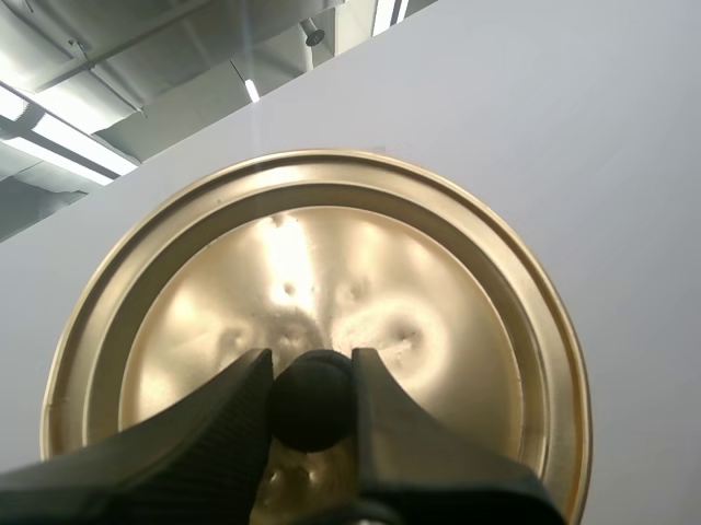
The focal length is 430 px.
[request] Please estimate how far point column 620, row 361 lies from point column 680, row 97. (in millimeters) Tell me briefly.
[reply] Just about 217 mm.
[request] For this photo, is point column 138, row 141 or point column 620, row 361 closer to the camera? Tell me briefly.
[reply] Point column 620, row 361, I think.
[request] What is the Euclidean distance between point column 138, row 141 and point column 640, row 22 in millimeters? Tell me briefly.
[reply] Estimated: 1320 mm.
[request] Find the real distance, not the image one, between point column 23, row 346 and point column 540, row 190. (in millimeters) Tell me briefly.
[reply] Straight line: 385 mm.
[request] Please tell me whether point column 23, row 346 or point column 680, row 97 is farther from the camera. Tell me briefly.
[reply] Point column 680, row 97, by depth.
